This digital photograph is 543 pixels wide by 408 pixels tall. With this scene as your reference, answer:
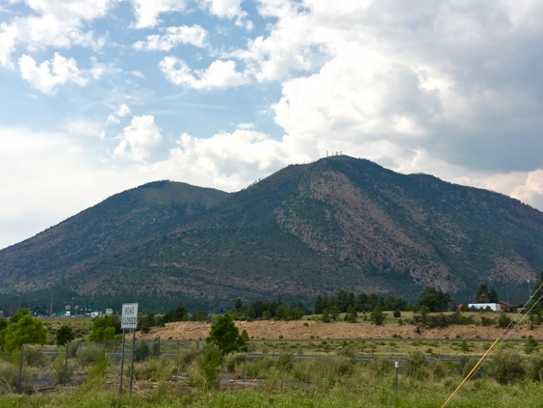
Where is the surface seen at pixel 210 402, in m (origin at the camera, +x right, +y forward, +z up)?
(-1.86, 15.46, -6.06)

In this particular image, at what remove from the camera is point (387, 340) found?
5886 cm

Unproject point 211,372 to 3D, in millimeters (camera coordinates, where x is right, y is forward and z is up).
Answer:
(-2222, 18721, -6236)

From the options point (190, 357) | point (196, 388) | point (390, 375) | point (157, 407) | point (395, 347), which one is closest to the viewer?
point (157, 407)

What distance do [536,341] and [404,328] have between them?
60.2ft

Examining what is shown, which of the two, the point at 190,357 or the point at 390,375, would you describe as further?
the point at 190,357

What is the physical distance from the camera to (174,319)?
7607 centimetres

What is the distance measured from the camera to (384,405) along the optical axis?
15.6 meters

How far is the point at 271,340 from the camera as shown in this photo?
200 ft

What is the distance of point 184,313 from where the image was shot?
77.2 m

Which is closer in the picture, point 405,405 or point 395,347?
point 405,405

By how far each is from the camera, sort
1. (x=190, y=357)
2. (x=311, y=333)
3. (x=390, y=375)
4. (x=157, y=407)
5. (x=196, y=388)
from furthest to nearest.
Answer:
(x=311, y=333) > (x=190, y=357) > (x=390, y=375) > (x=196, y=388) > (x=157, y=407)

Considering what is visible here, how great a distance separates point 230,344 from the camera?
3612 cm

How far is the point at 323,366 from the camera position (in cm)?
2377

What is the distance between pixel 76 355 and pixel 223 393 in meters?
17.0

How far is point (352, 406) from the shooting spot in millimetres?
14693

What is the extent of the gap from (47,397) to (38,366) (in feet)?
37.0

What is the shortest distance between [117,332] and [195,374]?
54.6 meters

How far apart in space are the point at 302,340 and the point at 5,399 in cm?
4836

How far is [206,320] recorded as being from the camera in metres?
74.1

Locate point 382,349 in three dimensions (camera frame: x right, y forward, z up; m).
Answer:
(10.32, 46.86, -13.52)

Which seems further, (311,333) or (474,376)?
(311,333)

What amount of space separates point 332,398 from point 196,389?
214 inches
